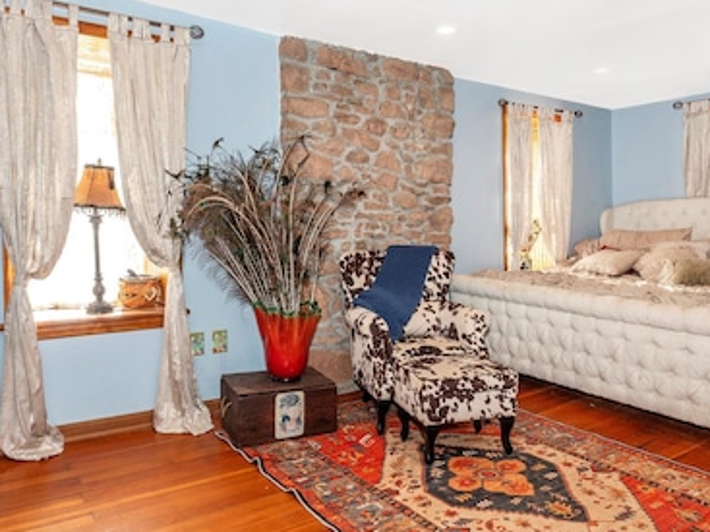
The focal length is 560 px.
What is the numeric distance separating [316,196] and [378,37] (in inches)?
44.6

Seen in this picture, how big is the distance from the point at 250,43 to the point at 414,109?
1.37m

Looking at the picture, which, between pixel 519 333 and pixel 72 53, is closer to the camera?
pixel 72 53

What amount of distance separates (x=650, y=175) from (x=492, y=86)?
2.00m

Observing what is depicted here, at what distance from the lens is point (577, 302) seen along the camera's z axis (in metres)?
3.48

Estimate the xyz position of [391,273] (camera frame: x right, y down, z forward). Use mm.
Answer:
(237, 40, 3594)

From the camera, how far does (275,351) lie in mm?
3160

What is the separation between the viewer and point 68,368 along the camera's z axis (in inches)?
118

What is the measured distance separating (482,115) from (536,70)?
0.56 m

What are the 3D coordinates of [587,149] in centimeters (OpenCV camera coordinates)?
(237, -120, 566)

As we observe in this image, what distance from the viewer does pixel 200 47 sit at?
328cm

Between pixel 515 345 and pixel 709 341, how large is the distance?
132 centimetres

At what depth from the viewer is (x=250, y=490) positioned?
2.50 m

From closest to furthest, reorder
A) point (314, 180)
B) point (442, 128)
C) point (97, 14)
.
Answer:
point (97, 14) < point (314, 180) < point (442, 128)

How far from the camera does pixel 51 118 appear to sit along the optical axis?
9.30 ft

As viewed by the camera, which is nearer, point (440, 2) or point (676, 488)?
point (676, 488)

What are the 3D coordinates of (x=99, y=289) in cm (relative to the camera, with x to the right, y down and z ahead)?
(-145, 12, 320)

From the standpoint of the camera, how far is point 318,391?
312 centimetres

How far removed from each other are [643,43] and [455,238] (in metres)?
1.93

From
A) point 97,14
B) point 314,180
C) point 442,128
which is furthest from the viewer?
point 442,128

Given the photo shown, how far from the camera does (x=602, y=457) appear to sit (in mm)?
2809

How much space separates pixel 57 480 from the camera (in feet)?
8.51
